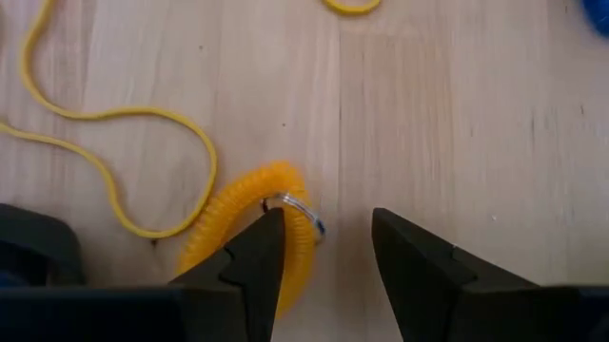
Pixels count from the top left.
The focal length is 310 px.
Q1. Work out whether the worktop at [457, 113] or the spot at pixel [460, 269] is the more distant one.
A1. The worktop at [457, 113].

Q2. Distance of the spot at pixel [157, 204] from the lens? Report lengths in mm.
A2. 109mm.

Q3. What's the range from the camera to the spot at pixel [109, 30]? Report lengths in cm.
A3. 11.5cm.

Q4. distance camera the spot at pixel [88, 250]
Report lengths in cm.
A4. 10.5cm.

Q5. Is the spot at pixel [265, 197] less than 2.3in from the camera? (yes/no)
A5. No.

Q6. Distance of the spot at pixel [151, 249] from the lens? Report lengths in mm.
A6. 107mm.

